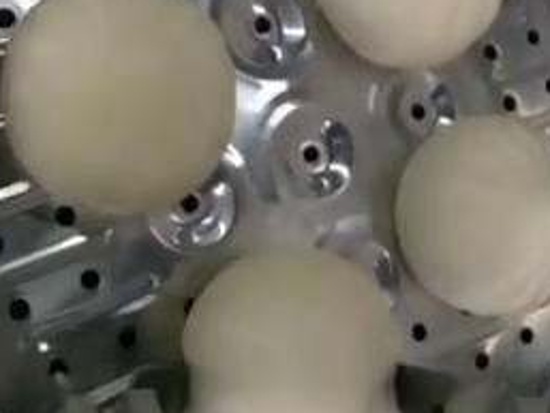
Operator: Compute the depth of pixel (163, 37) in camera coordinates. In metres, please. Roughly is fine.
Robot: roughly 0.22 m
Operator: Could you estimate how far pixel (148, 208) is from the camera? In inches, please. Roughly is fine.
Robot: roughly 9 in
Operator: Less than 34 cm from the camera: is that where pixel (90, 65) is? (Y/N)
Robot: Y
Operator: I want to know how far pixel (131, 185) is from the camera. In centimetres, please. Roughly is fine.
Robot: roughly 22 cm
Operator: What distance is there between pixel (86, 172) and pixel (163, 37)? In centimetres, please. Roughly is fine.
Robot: roughly 5 cm
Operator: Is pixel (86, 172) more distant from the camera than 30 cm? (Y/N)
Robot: N
